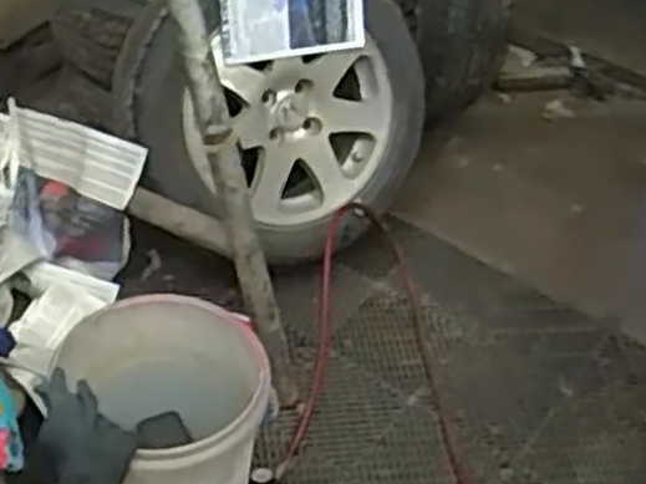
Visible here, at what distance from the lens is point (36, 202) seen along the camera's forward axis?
1.771m

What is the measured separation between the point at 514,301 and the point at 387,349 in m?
0.280

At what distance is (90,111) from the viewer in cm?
201.7

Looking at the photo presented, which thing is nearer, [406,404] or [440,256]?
[406,404]

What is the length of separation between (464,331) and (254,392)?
0.605m

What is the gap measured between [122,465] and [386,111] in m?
0.848

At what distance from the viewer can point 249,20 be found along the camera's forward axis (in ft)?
5.426

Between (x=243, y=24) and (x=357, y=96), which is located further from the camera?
(x=357, y=96)

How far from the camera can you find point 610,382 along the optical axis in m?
1.759

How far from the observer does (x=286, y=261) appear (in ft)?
5.870

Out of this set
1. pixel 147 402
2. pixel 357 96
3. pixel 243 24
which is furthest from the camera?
pixel 357 96

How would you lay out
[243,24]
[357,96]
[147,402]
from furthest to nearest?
[357,96]
[243,24]
[147,402]

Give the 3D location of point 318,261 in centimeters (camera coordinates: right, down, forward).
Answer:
(-1.1, 3.6, 180.2)

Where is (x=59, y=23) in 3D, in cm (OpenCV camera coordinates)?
(-51.0, -42.2, 188.0)

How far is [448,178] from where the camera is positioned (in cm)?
217.2

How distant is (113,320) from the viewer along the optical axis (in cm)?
140.1

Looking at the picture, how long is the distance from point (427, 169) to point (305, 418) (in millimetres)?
721

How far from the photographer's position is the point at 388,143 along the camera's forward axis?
1.796 meters

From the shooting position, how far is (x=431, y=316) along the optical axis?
6.097ft

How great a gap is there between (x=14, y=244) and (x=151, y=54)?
39.2 centimetres

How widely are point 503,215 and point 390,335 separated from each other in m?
0.525

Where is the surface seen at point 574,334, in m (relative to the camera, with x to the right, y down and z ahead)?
(0.453, 0.167, 1.837)

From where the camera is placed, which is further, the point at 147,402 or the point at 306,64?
the point at 306,64
